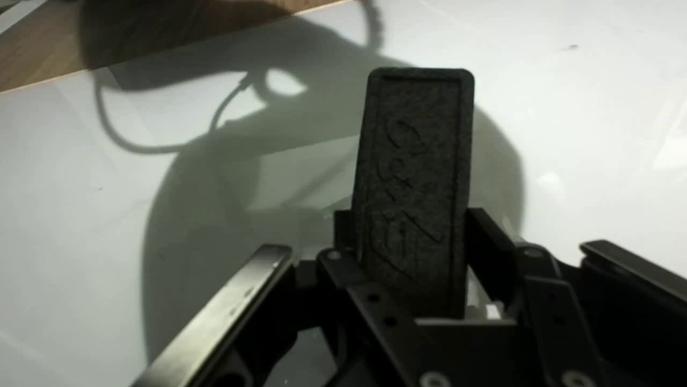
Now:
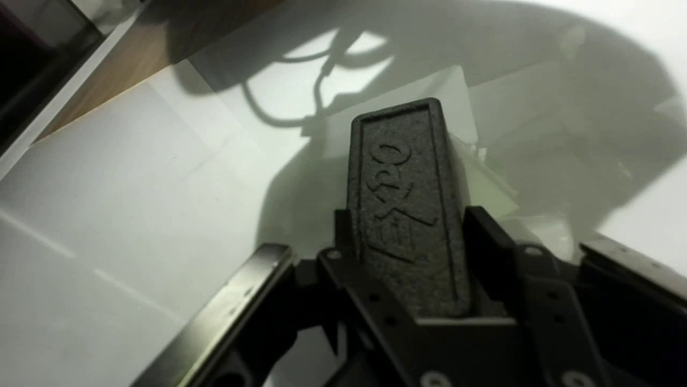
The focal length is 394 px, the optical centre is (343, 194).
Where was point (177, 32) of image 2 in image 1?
[105, 30]
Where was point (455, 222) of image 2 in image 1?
moved
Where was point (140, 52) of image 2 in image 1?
[52, 41]
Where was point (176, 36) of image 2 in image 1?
[103, 35]
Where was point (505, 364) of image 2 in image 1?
on the gripper
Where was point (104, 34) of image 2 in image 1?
out of view
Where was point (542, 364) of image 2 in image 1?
on the gripper
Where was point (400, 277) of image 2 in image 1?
moved
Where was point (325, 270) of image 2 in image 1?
on the gripper
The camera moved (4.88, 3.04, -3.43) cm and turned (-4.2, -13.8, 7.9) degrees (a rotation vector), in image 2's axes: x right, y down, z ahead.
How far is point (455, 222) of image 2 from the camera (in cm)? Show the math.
Match in image 1: it moved, so can't triangulate
Depth ~ 16.6 cm
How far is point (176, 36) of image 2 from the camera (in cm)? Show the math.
Match in image 1: (103, 35)
Lens distortion: small
With the camera's turn undone = (103, 35) rotated by (4.2, 13.8, -7.9) degrees = (195, 46)
Parallax in x = 195 - 176 = 19 px
Pixels from centre = 195 - 343 = -148 px
Depth = (focal length * move right - pixels from centre * move ahead) / parallax = (394 * 4.88 - (-148) * (-3.43)) / 19 = (1922.72 - 507.64) / 19 = 1415.08 / 19 = 74.5 cm
